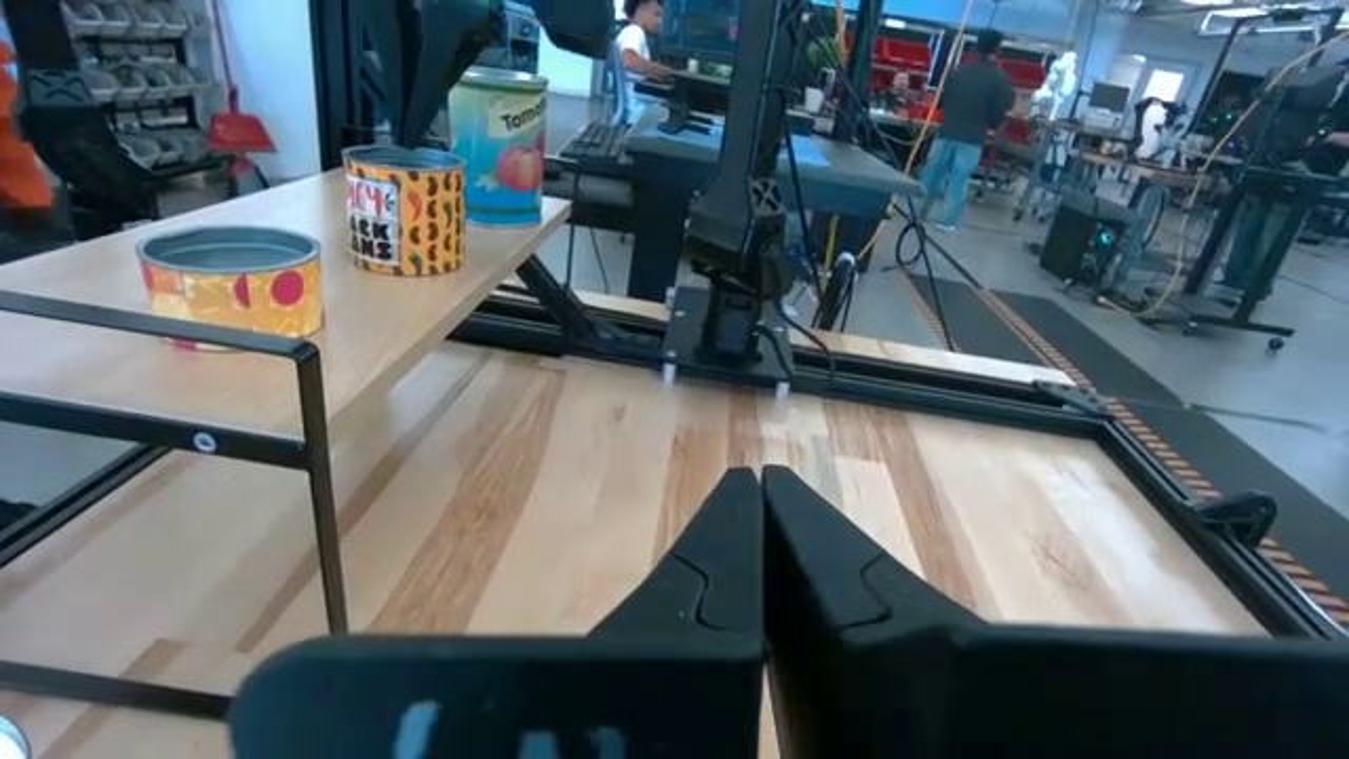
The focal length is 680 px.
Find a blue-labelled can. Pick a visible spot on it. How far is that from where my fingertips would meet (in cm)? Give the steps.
Where the fingertips would meet: at (754, 502), depth ≈ 10.9 cm
Blue-labelled can: at (498, 98), depth ≈ 43.5 cm
Ahead = object depth - fingertip depth = 43.5 - 10.9 = 32.6 cm
Right of the fingertips ≈ -13.2 cm
Down from the fingertips ≈ -20.3 cm
Straight-line distance = sqrt(ahead^2 + right^2 + down^2) = sqrt(32.6^2 + (-13.2)^2 + (-20.3)^2) = 40.6 cm
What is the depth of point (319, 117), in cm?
57.3
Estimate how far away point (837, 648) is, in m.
0.064
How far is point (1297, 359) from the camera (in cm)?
370.7
